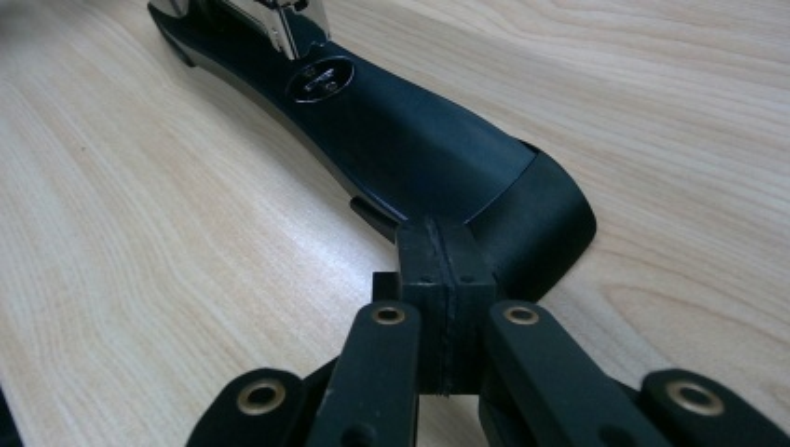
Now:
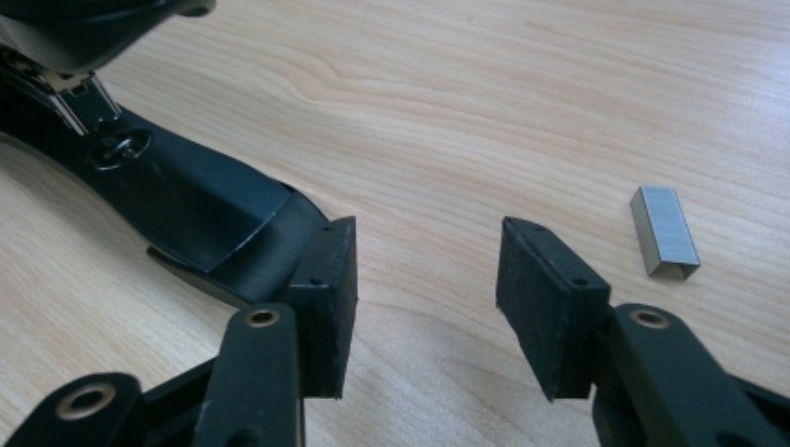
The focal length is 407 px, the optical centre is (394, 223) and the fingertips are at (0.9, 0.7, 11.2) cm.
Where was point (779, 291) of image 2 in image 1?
out of view
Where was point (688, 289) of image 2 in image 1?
out of view
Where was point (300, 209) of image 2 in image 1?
[549, 174]
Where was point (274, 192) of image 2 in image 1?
[514, 151]
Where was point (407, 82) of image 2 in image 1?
[651, 16]
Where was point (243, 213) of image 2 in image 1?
[472, 170]
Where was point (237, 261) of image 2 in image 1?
[475, 228]
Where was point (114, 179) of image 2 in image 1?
[315, 114]
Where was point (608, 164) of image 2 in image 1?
out of view
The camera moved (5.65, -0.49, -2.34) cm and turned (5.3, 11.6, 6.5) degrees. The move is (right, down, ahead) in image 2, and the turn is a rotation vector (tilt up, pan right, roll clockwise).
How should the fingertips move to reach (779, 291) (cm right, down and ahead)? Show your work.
In image 1: out of view, so can't triangulate
Estimated depth ≈ 13.7 cm
Right of the camera = (x - centre x) · depth / focal length = (779 - 394) · 13.7 / 407 = 13.0 cm
Down from the camera = (y - centre y) · depth / focal length = (291 - 223) · 13.7 / 407 = 2.3 cm
From the fingertips = (right, down, depth) - fingertips = (13.0, 2.3, 13.7) - (0.9, 0.7, 11.2) = (12.1, 1.6, 2.5) cm
Between the fingers? no
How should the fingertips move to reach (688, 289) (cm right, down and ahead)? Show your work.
In image 1: out of view, so can't triangulate
Estimated depth ≈ 13.8 cm
Right of the camera = (x - centre x) · depth / focal length = (688 - 394) · 13.8 / 407 = 10.0 cm
Down from the camera = (y - centre y) · depth / focal length = (289 - 223) · 13.8 / 407 = 2.2 cm
From the fingertips = (right, down, depth) - fingertips = (10.0, 2.2, 13.8) - (0.9, 0.7, 11.2) = (9.1, 1.5, 2.6) cm
Between the fingers? no
